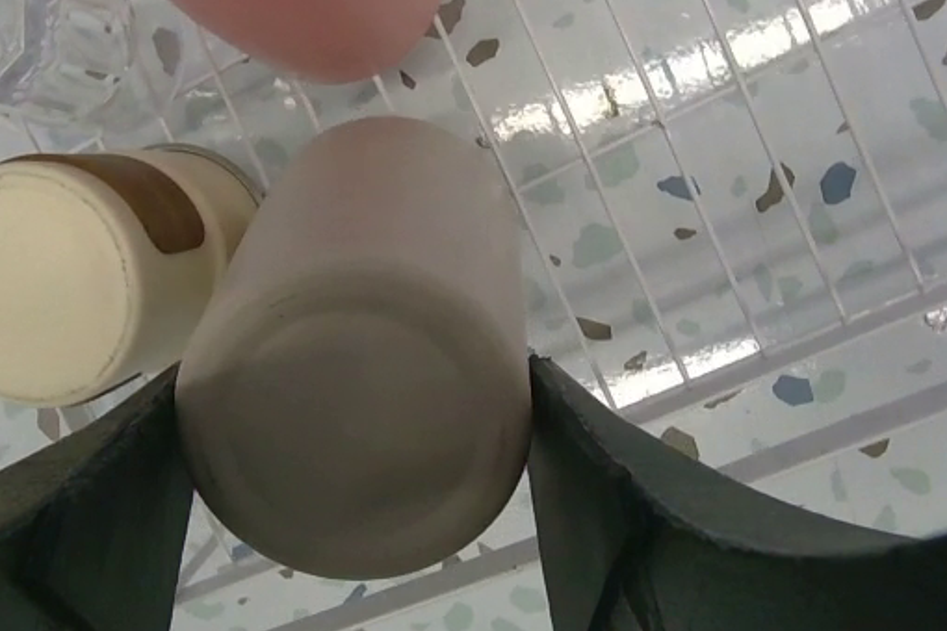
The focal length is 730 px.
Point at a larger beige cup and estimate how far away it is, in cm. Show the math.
Pixel: (353, 394)
Edge pixels: (184, 357), (523, 341)
Span in the image = √((523 - 184)² + (357 - 341)²) = 339 px
Real span ≈ 5.6 cm
Depth = focal length × real span / span in the image = 730 × 5.6 / 339 = 12.1 cm
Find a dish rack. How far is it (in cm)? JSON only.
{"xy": [708, 39], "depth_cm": 27.1}
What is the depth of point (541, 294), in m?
0.292
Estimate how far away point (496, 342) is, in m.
0.114
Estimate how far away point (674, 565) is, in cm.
6.7
